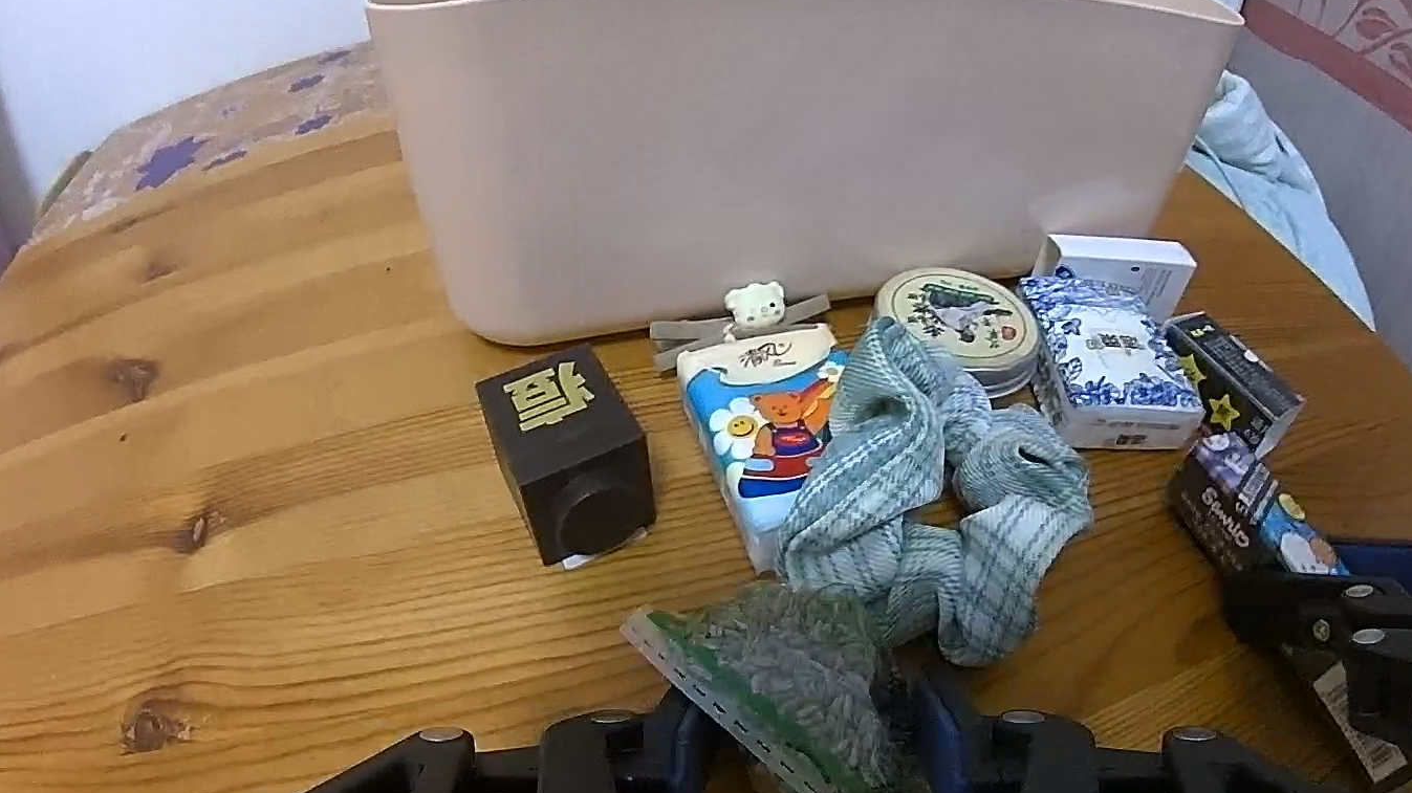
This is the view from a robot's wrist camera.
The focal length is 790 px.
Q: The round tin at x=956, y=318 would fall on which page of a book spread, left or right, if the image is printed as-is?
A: right
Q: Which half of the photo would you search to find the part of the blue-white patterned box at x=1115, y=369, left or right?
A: right
